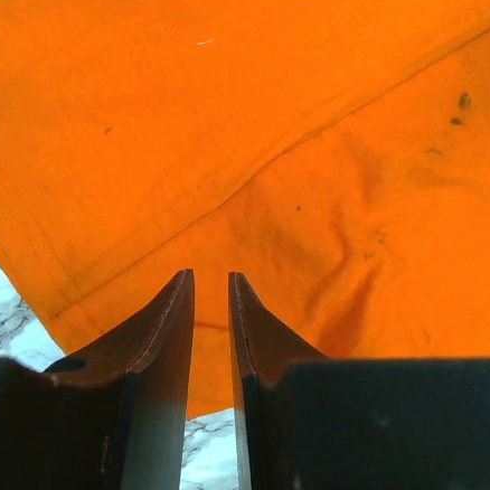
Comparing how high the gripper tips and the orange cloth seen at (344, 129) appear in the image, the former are lower.
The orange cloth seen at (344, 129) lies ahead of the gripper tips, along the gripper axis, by 89 mm.
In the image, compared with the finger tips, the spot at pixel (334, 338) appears lower.
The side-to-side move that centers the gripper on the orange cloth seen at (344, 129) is 62 mm to the right.
